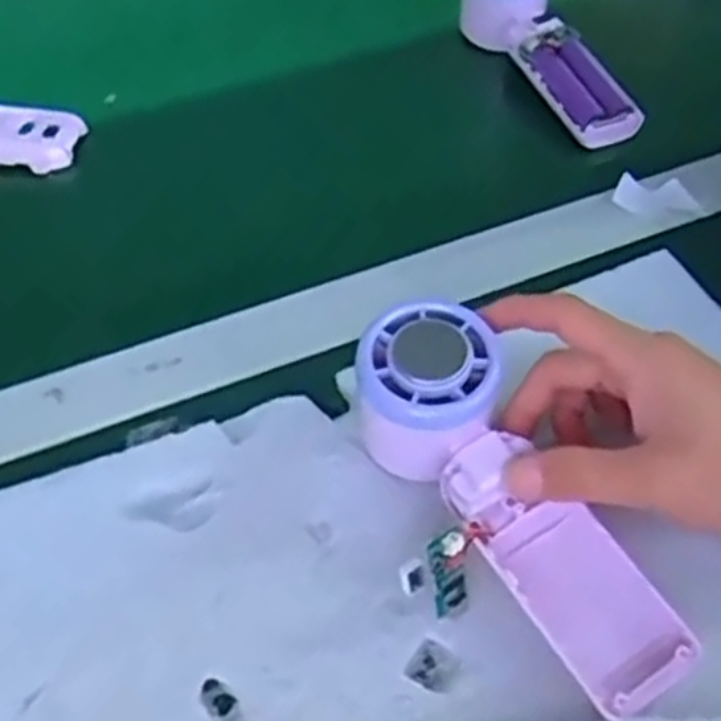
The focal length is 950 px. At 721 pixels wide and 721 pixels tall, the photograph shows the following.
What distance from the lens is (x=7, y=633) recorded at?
1.191ft

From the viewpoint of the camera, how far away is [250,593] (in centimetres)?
37.0

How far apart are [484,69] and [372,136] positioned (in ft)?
0.305

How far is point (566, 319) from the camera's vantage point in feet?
1.182

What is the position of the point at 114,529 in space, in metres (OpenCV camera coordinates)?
(-0.097, 0.067, 0.389)

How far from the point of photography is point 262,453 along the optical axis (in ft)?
1.338

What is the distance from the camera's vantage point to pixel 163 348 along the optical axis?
18.10 inches

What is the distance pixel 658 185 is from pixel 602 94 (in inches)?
2.71

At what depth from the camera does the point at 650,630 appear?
0.334 meters

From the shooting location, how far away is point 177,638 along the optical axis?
36.1cm

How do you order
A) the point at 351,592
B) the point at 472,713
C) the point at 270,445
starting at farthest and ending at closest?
1. the point at 270,445
2. the point at 351,592
3. the point at 472,713

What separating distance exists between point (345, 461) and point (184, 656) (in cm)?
9.7

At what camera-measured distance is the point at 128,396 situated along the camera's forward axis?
44.4cm

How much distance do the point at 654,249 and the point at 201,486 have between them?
0.794 ft

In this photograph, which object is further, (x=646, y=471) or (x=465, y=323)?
(x=465, y=323)

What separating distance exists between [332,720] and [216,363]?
0.581ft

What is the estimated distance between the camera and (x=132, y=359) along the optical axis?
0.458 m

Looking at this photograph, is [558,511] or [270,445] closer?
[558,511]

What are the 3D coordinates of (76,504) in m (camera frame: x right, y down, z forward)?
(-0.114, 0.057, 0.395)

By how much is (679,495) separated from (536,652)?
0.249 ft

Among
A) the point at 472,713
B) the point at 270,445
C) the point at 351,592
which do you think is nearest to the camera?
the point at 472,713

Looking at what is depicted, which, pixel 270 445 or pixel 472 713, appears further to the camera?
pixel 270 445

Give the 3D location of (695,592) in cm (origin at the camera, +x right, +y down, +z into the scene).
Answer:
(12.1, 8.4, 34.4)
